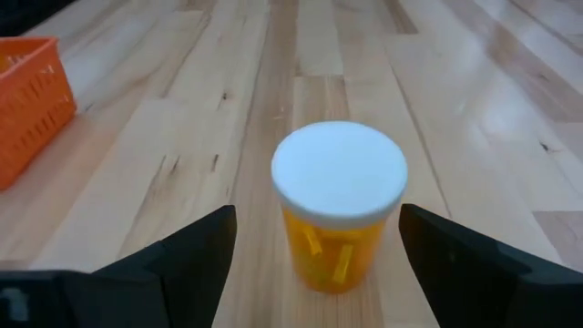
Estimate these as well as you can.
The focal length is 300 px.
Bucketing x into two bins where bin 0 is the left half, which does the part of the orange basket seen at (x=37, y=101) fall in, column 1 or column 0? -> Column 0.
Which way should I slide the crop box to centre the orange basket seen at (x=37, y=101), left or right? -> Left.
